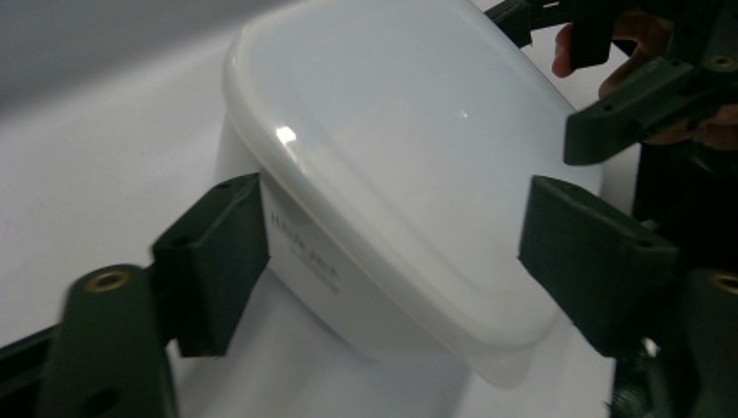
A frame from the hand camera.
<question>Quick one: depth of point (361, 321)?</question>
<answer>I'd say 0.121 m.</answer>
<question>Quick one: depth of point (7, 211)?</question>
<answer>I'd say 0.110 m.</answer>
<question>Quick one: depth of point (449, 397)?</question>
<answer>I'd say 0.145 m.</answer>
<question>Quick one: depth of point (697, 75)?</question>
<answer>I'd say 0.120 m.</answer>
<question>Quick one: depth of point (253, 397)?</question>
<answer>I'd say 0.116 m.</answer>
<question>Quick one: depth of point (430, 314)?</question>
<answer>I'd say 0.087 m.</answer>
